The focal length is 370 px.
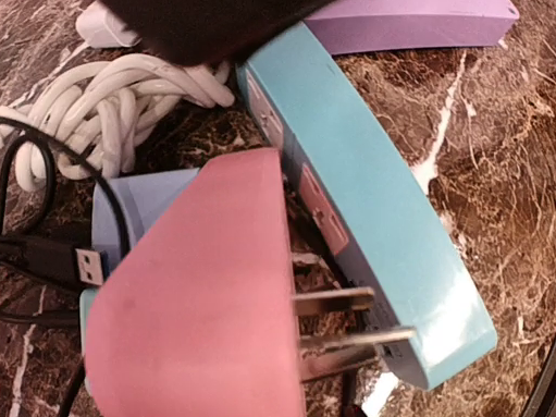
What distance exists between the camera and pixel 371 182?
0.407ft

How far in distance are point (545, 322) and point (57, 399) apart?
0.252 metres

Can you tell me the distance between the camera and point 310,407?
0.479 feet

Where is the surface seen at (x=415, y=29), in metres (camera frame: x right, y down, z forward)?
(0.075, -0.098, 0.180)

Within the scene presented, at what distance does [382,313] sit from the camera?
121mm

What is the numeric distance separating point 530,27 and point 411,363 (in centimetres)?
26.8

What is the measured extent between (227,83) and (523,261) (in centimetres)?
18.2

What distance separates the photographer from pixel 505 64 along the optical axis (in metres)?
0.207

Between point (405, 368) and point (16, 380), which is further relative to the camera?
point (16, 380)

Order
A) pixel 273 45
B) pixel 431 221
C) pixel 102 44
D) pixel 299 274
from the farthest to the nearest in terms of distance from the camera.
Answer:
pixel 102 44 > pixel 299 274 > pixel 273 45 > pixel 431 221

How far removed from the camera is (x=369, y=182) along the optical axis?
0.407 feet

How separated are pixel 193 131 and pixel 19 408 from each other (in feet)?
0.563

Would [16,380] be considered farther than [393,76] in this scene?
No

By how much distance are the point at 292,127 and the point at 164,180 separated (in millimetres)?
49

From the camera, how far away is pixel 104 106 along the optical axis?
0.466ft

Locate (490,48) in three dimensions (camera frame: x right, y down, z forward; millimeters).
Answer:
(144, -109, 210)

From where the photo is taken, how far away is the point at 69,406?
141 mm

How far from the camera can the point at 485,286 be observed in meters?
0.163

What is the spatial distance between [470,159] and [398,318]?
116 millimetres

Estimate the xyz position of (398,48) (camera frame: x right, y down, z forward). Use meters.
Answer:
(0.070, -0.092, 0.194)

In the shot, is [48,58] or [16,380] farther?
[48,58]

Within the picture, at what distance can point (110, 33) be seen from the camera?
168 mm

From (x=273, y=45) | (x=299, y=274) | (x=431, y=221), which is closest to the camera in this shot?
(x=431, y=221)
